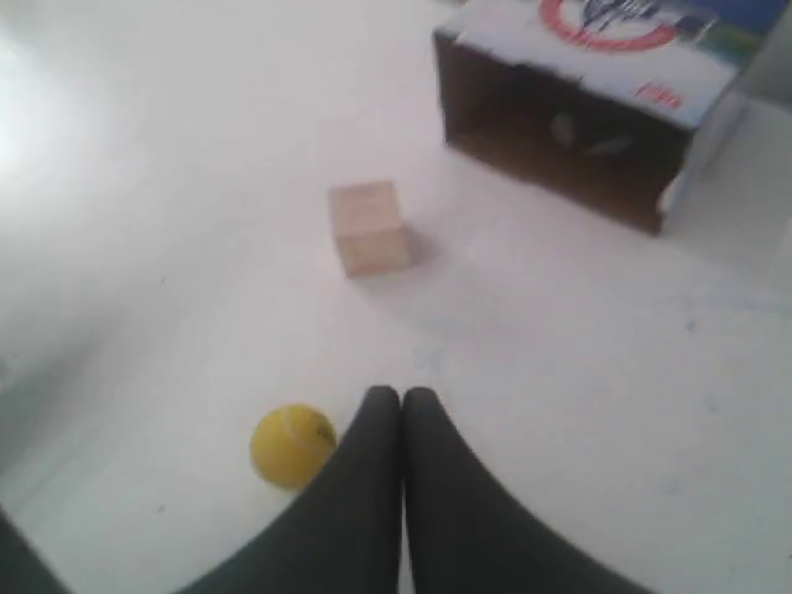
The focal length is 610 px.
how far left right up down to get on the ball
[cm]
left 7.1 cm; down 18.9 cm
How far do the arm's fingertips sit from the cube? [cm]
39.8 cm
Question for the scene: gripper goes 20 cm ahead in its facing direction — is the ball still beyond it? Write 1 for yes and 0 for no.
1
